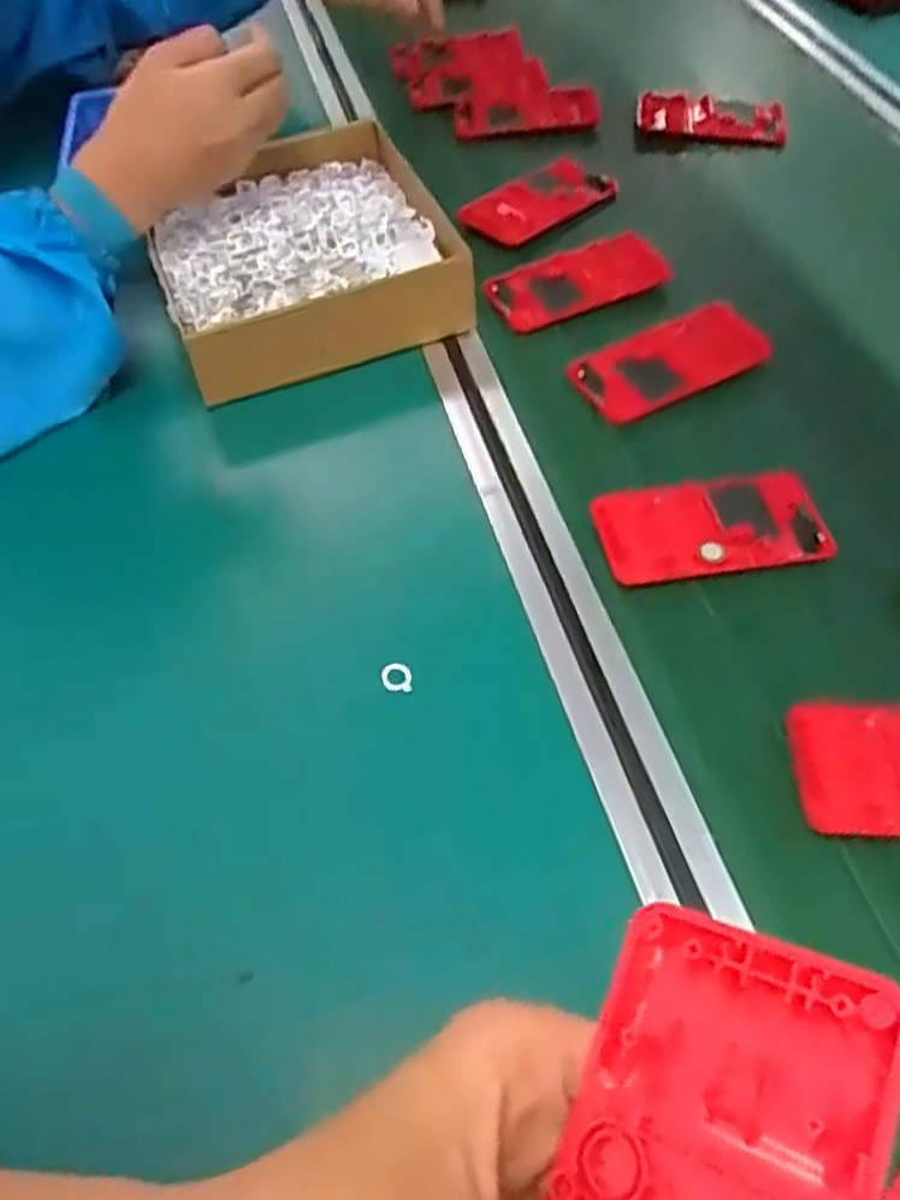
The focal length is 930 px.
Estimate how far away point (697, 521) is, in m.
0.50
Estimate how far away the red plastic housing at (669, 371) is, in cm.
59.8
